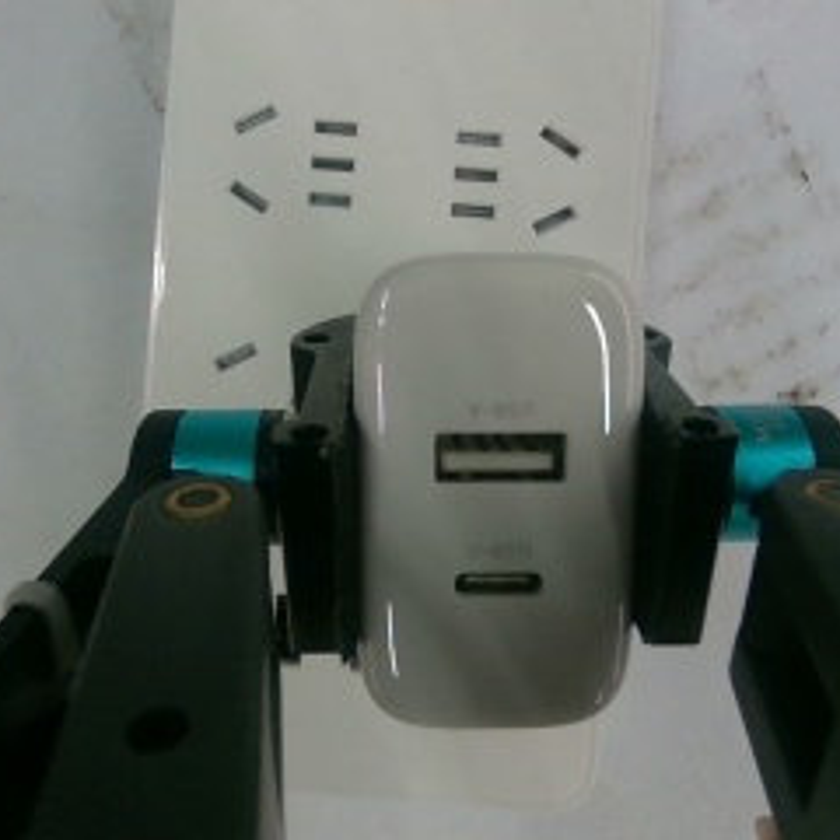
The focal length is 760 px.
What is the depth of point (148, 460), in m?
0.090
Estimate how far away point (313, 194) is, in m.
0.133
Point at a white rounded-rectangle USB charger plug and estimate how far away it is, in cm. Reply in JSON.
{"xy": [498, 488], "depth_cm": 9.3}
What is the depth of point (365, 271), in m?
0.134
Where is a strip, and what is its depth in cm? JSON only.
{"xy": [407, 173], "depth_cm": 13.3}
